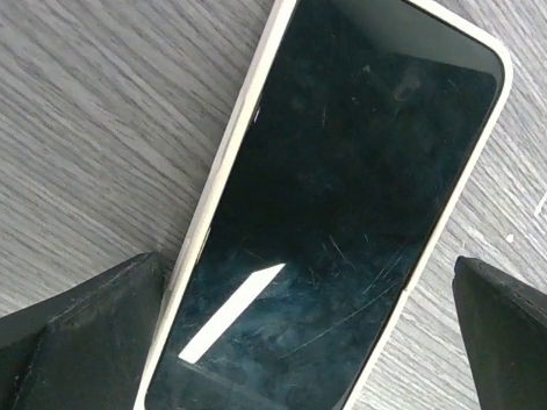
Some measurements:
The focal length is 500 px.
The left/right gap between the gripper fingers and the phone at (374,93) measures 2 cm right.
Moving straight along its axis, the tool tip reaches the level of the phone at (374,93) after 3 cm.
